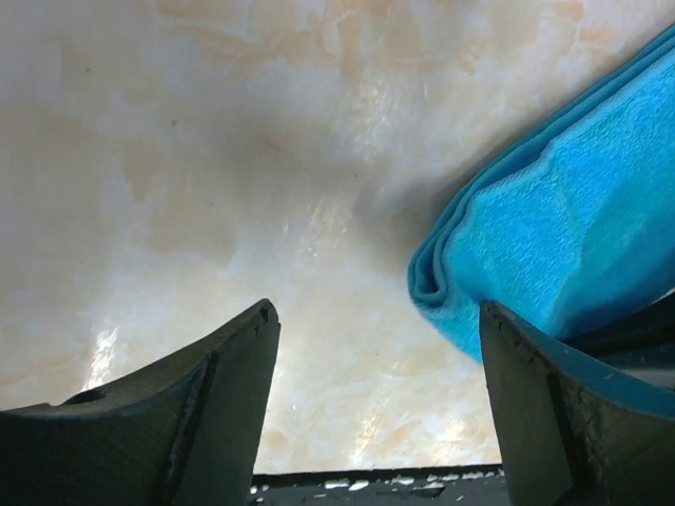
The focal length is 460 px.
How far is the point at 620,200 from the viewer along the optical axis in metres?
0.198

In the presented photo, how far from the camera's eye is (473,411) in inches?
10.67

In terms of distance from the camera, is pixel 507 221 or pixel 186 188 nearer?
pixel 186 188

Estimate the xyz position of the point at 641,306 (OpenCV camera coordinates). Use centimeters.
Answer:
(16.5, 2.9, 23.2)

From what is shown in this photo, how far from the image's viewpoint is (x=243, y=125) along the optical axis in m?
0.150

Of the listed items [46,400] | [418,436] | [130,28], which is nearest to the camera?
[130,28]

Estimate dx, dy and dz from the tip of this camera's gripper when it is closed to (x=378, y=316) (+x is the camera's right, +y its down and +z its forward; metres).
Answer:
(0.006, 0.010, 0.060)

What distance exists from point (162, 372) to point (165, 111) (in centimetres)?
8.5

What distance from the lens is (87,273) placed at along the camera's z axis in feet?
0.522

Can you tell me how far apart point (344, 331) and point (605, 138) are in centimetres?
13.9

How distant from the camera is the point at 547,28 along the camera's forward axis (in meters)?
0.163

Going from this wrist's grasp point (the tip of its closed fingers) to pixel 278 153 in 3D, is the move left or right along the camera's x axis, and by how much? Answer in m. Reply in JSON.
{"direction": "left", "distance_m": 0.033}

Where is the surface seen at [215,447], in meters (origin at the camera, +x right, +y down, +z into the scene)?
(-0.025, 0.040, 0.095)

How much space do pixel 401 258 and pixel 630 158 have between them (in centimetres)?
11.0

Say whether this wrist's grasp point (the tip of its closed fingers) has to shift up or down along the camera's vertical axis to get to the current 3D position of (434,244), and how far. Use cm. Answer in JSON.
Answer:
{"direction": "up", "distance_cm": 2.3}

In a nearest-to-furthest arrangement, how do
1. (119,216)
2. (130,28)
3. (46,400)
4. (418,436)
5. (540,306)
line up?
(130,28), (119,216), (46,400), (540,306), (418,436)

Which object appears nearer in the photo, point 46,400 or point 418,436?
point 46,400

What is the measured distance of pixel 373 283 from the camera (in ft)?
0.649

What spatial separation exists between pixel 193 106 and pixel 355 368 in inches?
5.41

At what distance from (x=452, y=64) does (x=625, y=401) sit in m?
0.129

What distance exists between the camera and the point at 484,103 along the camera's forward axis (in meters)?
0.170

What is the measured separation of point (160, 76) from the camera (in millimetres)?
136

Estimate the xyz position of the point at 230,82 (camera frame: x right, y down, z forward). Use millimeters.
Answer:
(-32, -52, 142)

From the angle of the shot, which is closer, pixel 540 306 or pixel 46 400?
pixel 46 400

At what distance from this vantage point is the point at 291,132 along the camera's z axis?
15.5 cm

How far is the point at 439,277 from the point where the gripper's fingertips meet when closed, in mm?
44

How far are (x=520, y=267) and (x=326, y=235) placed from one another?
8.5 cm
